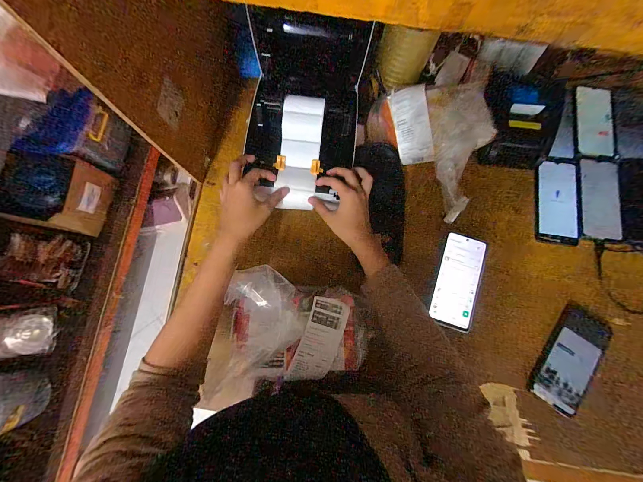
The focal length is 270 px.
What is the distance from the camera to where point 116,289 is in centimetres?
111.0

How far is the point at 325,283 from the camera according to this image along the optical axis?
40.9 cm

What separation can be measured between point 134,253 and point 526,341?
1395mm

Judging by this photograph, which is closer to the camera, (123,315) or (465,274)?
(465,274)

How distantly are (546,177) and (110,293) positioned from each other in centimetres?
144.5

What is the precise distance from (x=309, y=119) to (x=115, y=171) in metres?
1.017

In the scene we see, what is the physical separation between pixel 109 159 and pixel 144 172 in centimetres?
12.9

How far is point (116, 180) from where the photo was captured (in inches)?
42.30

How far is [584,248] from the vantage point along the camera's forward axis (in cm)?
49.2

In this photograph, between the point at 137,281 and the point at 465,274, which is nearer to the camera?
the point at 465,274

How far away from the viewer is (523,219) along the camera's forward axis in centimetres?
51.5

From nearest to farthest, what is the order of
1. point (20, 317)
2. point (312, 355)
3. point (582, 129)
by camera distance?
point (312, 355)
point (582, 129)
point (20, 317)

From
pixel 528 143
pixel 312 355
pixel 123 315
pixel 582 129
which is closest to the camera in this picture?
pixel 312 355

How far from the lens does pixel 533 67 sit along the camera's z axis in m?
0.542

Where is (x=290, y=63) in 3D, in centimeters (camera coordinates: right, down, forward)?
(-5.4, -30.7, 46.6)

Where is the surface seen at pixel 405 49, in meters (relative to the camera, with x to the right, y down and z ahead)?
(0.148, -0.337, 0.476)

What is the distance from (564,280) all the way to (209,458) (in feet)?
2.027

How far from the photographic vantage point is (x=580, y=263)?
0.488 m

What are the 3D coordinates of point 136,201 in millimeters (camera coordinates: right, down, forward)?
(-786, -166, 1151)

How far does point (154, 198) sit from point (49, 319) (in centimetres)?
58.8

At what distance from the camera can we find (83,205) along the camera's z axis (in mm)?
1011

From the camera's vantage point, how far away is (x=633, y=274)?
51.9 cm
